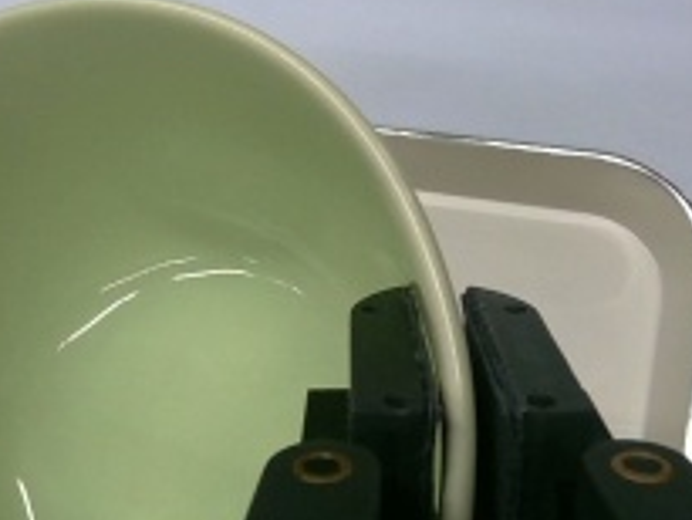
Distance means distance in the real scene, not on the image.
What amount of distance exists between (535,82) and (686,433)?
109mm

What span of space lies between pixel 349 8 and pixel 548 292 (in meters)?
0.116

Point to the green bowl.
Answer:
(48,369)

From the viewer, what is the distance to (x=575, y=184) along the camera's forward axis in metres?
0.184

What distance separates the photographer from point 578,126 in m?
0.202

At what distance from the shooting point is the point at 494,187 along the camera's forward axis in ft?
0.635

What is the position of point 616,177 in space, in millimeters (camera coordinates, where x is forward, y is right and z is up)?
(178, 66, 20)

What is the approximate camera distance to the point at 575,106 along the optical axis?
0.673 feet

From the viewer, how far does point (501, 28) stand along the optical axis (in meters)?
0.222

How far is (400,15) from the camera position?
0.764ft

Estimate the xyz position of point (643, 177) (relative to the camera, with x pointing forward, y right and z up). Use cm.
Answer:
(17.3, 7.1, 2.0)

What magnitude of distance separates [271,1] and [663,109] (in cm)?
12.9

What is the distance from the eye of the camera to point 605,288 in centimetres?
18.1

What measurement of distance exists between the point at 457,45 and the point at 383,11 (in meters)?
0.028

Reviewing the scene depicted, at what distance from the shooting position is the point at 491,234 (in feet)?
0.635
